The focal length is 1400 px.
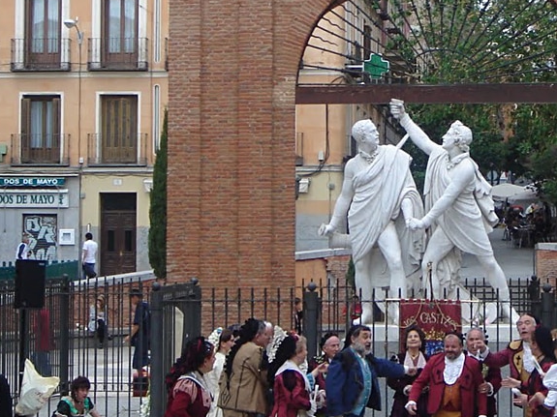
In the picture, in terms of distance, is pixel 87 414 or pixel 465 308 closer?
pixel 87 414

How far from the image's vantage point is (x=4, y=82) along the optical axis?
40.3 meters

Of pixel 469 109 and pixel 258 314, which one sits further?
pixel 469 109

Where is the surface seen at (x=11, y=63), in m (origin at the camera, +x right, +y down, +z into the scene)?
(-7.51, -4.08, 40.09)

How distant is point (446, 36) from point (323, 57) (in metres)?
15.4

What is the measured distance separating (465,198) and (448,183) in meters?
0.36

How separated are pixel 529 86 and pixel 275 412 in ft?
30.2

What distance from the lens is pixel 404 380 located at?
478 inches

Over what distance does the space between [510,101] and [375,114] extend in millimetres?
26722

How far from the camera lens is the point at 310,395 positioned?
10.9m

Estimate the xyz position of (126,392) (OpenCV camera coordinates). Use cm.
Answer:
(-204, 247, 1890)

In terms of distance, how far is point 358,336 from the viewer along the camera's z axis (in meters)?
11.7

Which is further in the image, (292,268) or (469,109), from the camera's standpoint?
(469,109)

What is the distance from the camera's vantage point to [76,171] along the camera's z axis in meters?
40.1

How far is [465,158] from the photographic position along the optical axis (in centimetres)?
1772

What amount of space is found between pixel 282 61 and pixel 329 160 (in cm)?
2086

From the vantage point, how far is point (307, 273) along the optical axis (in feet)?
105

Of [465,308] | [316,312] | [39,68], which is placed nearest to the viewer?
[316,312]

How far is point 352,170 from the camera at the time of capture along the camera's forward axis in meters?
18.2

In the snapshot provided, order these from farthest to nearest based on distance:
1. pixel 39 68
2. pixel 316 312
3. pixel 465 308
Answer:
1. pixel 39 68
2. pixel 465 308
3. pixel 316 312

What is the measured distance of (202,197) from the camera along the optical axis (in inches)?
769

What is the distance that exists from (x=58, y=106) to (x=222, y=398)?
29998 millimetres

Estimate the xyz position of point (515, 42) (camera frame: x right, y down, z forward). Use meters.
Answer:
(3.84, -2.70, 22.51)
